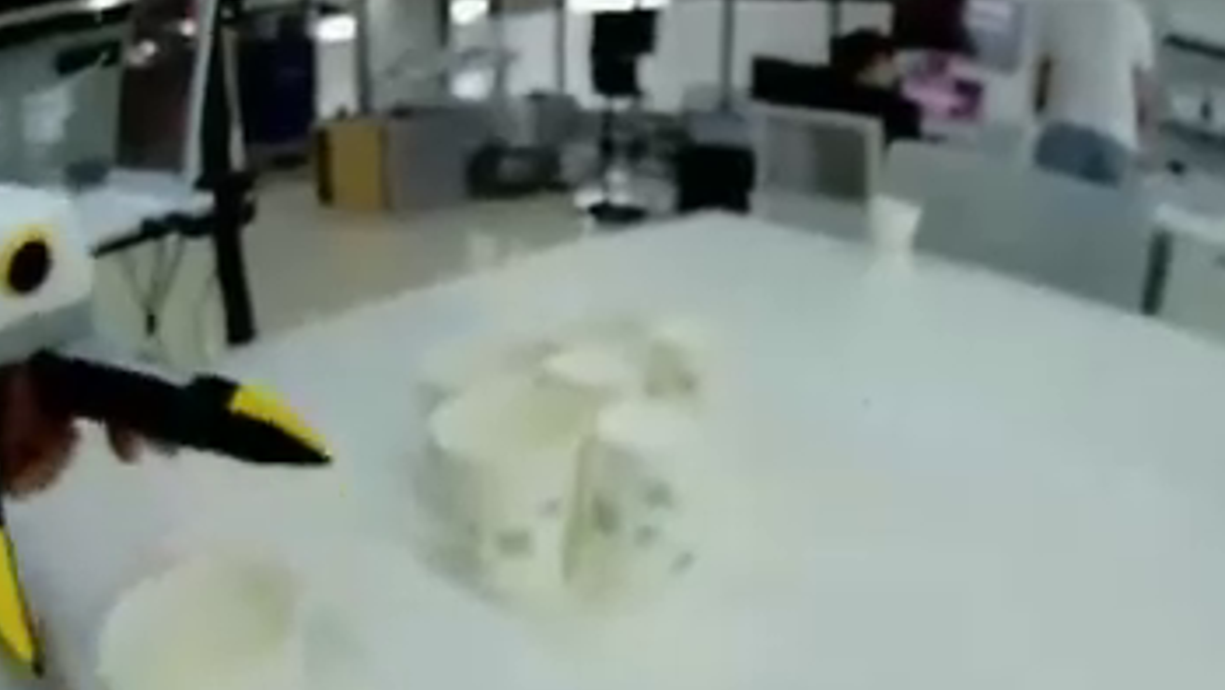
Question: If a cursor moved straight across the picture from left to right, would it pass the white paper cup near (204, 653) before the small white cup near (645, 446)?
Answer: Yes.

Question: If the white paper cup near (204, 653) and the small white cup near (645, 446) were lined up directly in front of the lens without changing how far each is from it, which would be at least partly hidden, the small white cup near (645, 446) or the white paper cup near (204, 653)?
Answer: The small white cup.

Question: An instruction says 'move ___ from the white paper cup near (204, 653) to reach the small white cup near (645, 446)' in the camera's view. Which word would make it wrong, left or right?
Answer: Left.

